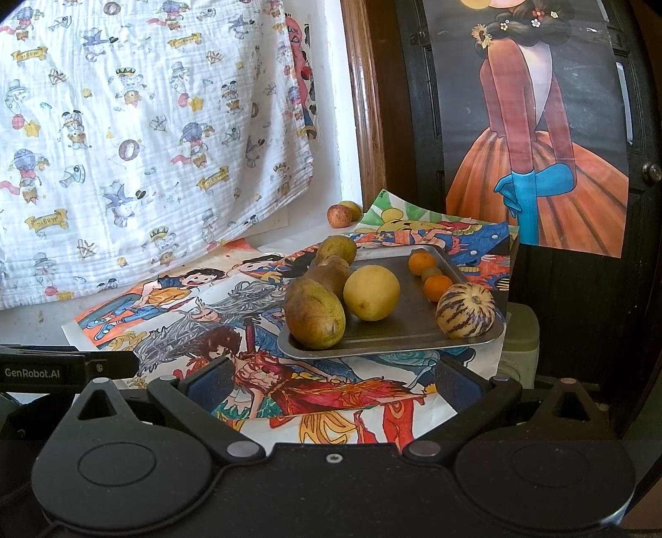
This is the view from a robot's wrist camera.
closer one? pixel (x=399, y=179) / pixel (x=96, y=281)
Pixel (x=96, y=281)
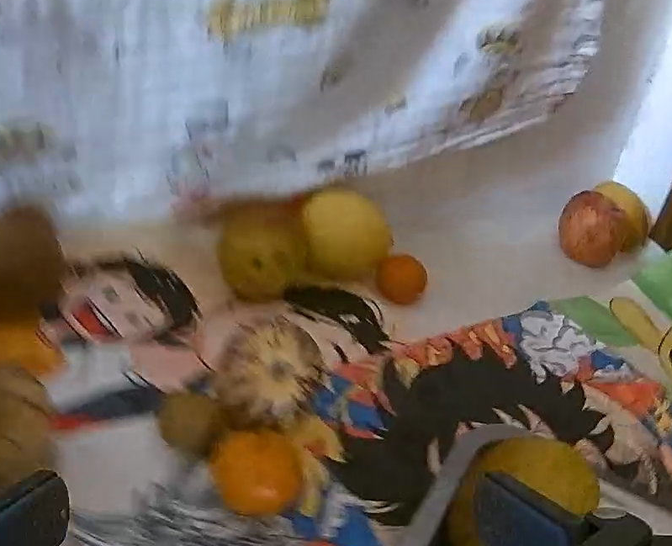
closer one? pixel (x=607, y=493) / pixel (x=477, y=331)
Pixel (x=607, y=493)
